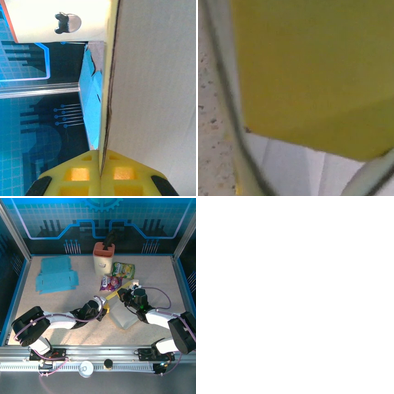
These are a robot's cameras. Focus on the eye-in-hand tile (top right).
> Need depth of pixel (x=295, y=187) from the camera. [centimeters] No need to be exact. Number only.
16
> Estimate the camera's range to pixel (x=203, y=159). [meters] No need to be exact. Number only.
0.16
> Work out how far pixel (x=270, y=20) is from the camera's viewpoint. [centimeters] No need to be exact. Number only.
4
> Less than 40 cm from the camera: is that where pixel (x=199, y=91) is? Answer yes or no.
yes
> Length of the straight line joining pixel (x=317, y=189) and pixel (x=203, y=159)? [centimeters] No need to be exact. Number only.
6
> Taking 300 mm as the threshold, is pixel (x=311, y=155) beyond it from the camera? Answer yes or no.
no
